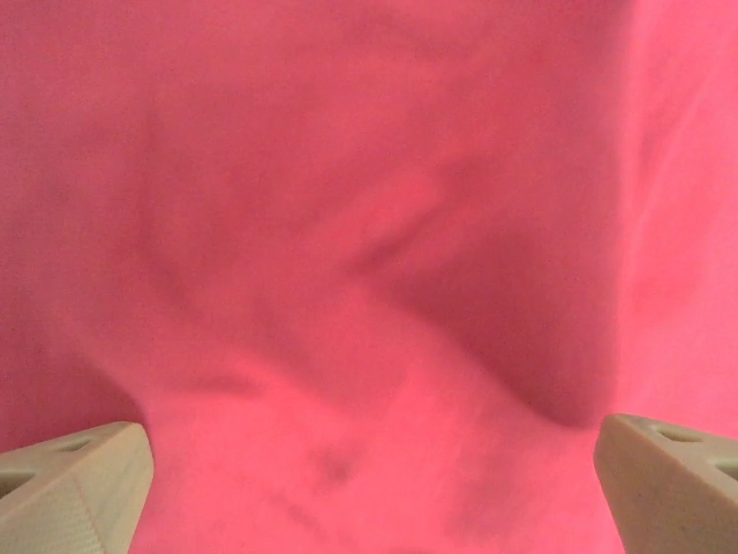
What distance is the spot at (390,332) from the camera at?
Approximately 10.6 cm

i need the depth for the spot at (578,141)
Approximately 10.5 cm

Now find how far the spot at (355,110) is from the spot at (578,141).
Approximately 5.3 cm

What's the camera depth reading for the spot at (218,204)?
Approximately 9.3 cm

Depth of the spot at (507,416) from the viewer?
Approximately 11.4 cm

